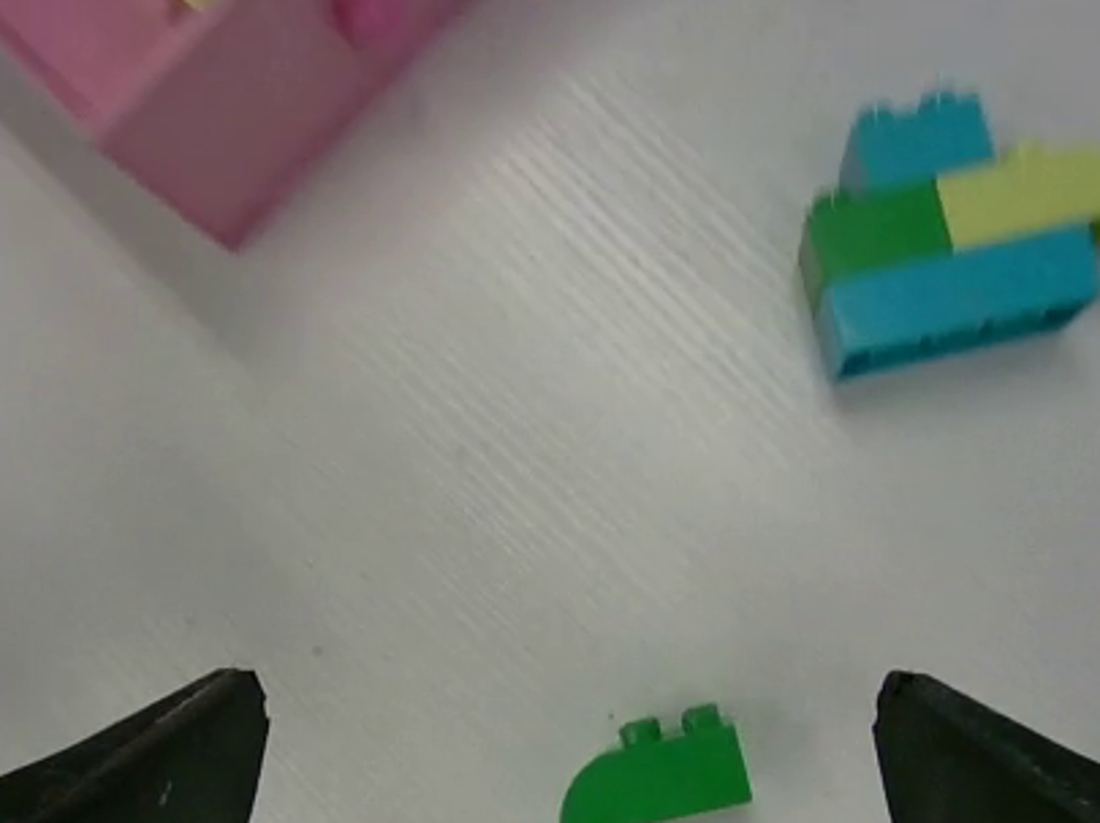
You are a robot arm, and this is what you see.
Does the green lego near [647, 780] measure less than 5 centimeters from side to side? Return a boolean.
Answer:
True
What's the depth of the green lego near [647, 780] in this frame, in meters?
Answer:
About 0.256 meters.
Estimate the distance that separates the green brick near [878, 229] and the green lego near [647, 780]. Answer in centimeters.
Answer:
I get 14.5 centimeters.
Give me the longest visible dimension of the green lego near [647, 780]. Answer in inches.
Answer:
Somewhere around 1.6 inches.
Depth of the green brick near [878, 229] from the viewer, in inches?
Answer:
Approximately 10.3 inches.
